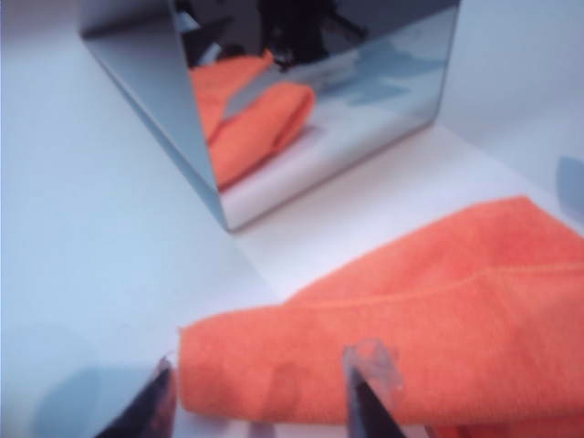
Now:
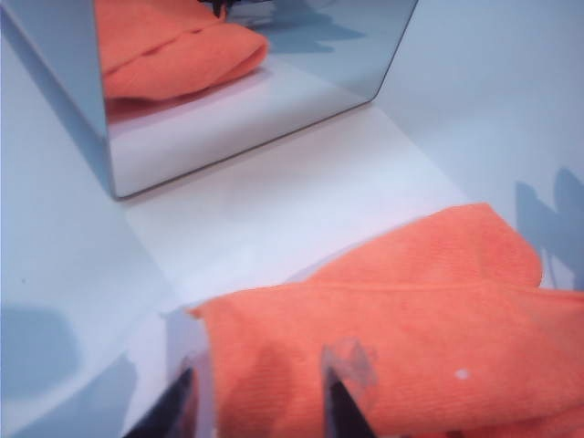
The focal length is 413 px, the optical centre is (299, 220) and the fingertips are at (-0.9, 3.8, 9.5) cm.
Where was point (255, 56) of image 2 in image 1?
[303, 108]
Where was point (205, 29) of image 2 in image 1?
[257, 102]
